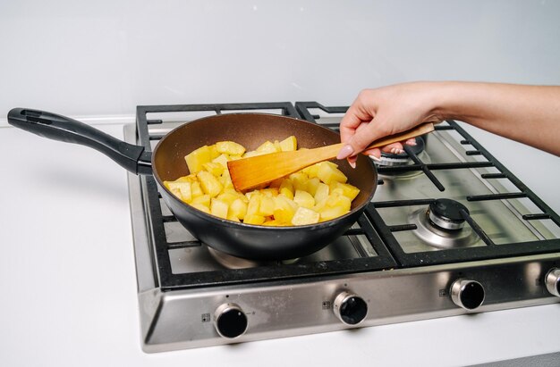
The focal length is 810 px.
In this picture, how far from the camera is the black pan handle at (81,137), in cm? Maybe 100.3 cm.
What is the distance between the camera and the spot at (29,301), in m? 0.915 m from the camera.
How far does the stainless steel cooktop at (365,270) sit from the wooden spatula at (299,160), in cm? About 15.5 cm, straight-line.
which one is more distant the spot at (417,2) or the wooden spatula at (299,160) My answer is the spot at (417,2).
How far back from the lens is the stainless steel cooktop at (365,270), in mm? Around 942 mm.
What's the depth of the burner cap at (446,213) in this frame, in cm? Close to 105.6 cm.
